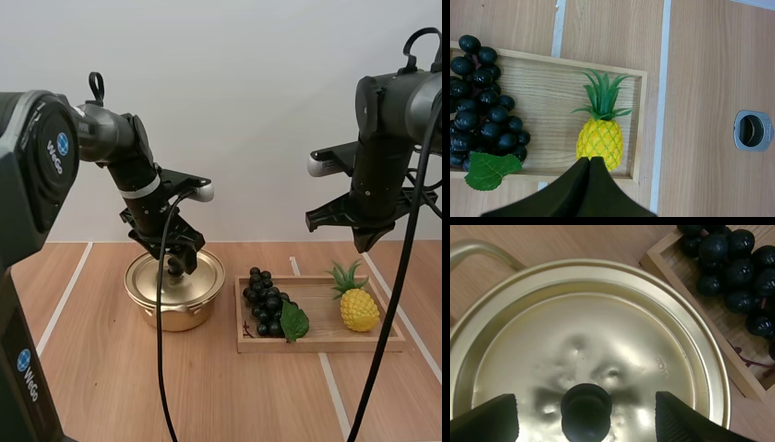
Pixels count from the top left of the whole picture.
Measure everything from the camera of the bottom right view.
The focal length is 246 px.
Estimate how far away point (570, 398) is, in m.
0.120
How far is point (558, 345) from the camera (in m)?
0.142
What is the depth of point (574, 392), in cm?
12.4
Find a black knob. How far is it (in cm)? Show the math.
Location: (586, 413)
Edges: (561, 415), (610, 415)
Span in the image = 610 - 561 = 49 px
Physical span ≈ 2.3 cm
Depth = focal length × physical span / span in the image = 246 × 2.3 / 49 = 11.5 cm
